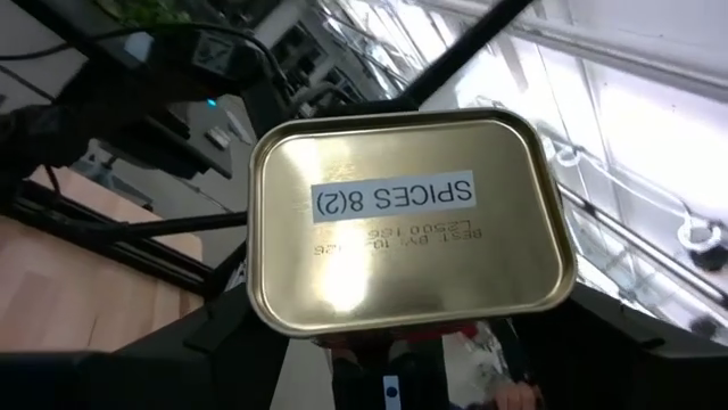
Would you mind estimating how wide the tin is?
4.3 centimeters

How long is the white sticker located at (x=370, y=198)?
3.3 centimeters

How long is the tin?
6.1 centimeters

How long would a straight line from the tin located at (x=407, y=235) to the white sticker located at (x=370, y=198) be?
1.0 centimeters

